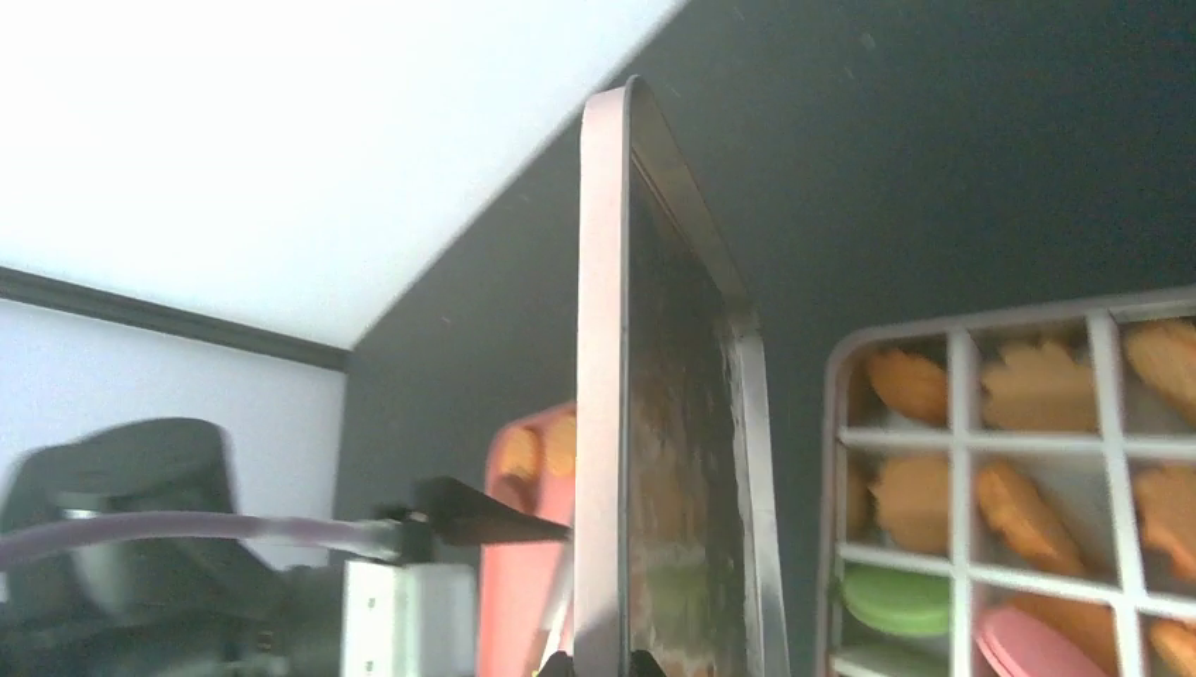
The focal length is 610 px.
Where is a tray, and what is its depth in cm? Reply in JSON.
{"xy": [1082, 466], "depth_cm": 20.2}
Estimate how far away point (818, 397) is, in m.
0.327
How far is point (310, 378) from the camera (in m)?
0.979
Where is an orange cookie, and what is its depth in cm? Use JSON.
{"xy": [1018, 515], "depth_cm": 20.7}
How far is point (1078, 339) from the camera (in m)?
0.215
